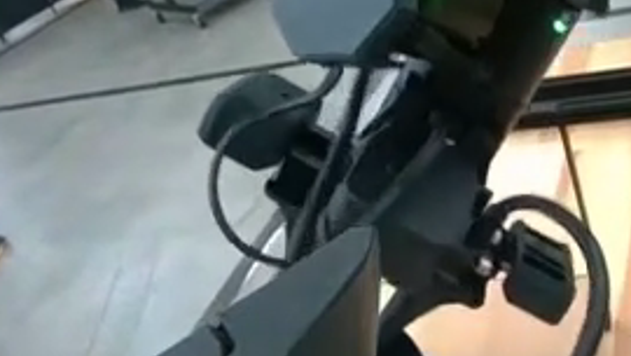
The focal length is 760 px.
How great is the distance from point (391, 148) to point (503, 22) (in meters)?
0.07

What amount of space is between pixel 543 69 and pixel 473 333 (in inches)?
10.44

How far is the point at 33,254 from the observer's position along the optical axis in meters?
3.04

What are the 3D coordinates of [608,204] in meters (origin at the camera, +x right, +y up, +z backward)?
(0.254, -0.024, -0.625)

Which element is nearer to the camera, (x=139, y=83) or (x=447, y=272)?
(x=447, y=272)

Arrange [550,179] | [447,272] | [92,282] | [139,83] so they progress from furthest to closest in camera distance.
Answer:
[139,83]
[92,282]
[550,179]
[447,272]

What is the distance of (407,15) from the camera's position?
0.25 metres

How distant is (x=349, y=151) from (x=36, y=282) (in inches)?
107.59

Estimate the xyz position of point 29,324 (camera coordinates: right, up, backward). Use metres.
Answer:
(-0.880, -0.456, -2.640)

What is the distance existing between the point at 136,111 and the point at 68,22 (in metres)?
2.44

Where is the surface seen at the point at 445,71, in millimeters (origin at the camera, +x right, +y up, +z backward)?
(53, 43, -302)

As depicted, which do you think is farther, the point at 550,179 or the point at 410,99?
the point at 550,179

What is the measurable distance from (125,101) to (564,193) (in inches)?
145.16

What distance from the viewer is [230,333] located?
0.08 meters

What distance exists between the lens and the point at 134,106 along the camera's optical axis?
4018 mm

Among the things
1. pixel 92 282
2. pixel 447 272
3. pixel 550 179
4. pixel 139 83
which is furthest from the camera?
pixel 139 83

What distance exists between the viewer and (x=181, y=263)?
2602 mm

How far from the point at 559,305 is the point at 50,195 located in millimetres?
3337

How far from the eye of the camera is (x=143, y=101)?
13.230 ft

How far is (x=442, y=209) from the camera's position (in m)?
0.31

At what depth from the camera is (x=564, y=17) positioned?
0.30 m

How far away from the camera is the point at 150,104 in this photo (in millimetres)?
3960

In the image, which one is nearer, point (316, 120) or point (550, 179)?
point (316, 120)
